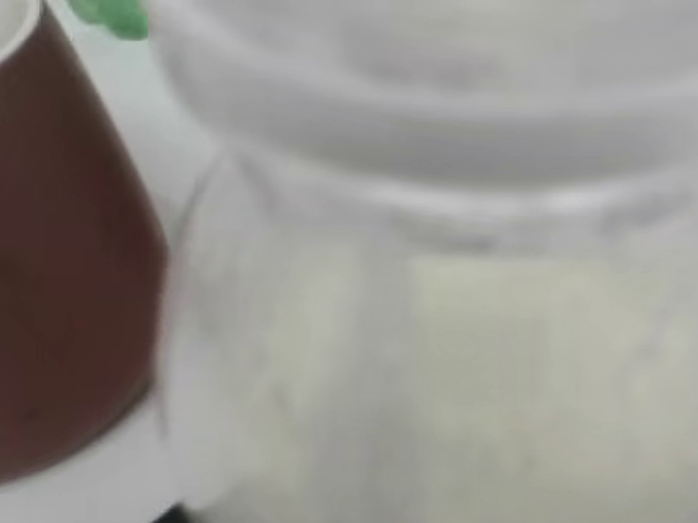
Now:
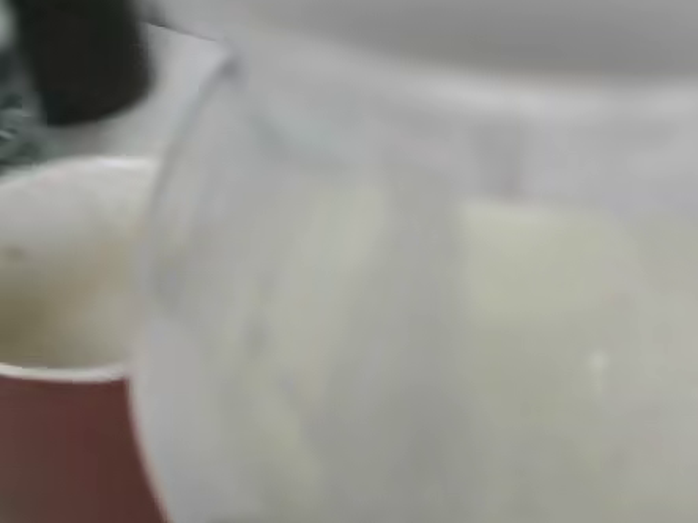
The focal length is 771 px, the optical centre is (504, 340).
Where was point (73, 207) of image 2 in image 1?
out of view
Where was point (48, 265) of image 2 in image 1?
out of view
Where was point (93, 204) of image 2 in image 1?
out of view
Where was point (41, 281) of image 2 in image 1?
out of view
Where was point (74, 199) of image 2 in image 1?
out of view
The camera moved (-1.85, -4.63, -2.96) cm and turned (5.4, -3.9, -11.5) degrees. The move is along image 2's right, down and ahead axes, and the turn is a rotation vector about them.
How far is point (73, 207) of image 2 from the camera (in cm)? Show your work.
Same point in image 1: out of view, so can't triangulate
Depth by eye ~ 18.8 cm
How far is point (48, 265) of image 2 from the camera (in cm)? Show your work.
Same point in image 1: out of view, so can't triangulate
Depth by eye ~ 18.8 cm
